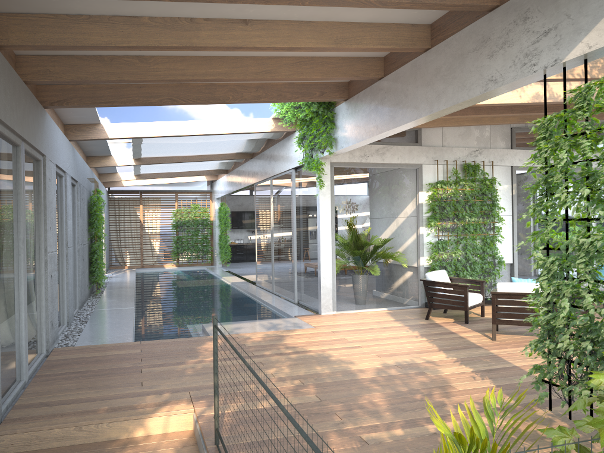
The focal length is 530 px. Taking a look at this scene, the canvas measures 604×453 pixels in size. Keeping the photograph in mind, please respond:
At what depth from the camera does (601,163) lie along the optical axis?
11.8 feet

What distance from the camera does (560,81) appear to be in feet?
21.0

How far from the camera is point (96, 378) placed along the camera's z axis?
5.42 meters

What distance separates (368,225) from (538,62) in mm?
5515

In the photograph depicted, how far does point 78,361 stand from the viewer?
614cm

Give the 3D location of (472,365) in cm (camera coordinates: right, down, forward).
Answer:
(184, 150, 568)

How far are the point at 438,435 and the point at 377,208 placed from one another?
5.98 meters

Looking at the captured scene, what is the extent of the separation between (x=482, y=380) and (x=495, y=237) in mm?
5420

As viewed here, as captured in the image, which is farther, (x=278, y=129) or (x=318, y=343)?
(x=278, y=129)

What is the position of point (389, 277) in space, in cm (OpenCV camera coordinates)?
(159, 92, 957)

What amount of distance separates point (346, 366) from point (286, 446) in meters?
2.15

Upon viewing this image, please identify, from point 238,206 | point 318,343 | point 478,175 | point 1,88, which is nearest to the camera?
point 1,88

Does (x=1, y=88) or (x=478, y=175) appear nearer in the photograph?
(x=1, y=88)

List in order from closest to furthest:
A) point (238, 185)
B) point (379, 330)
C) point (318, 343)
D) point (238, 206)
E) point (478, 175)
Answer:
point (318, 343) < point (379, 330) < point (478, 175) < point (238, 185) < point (238, 206)

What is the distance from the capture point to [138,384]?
5188 mm

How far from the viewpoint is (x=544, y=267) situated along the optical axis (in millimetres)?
4140

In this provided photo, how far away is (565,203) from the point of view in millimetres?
3889

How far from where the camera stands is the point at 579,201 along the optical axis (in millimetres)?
3872

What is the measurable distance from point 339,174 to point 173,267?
13528 mm

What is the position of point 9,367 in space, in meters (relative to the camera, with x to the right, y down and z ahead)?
(-2.69, 1.29, 4.85)

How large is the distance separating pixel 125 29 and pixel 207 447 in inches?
141

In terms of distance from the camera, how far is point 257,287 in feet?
45.0

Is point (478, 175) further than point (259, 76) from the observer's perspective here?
Yes
